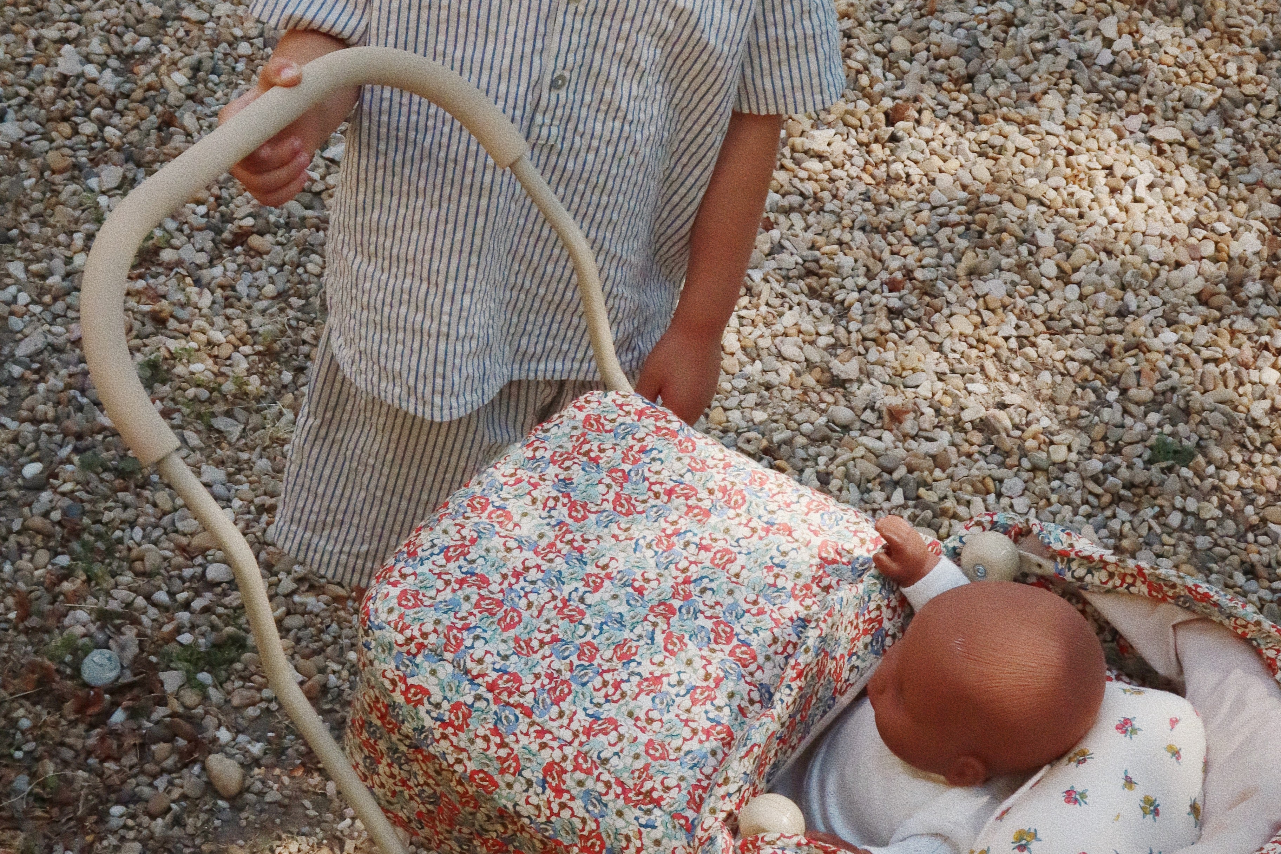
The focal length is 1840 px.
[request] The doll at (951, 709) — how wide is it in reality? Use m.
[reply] about 0.173 metres
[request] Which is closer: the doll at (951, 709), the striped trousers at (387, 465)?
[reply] the doll
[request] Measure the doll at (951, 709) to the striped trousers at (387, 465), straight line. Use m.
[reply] about 0.418 metres
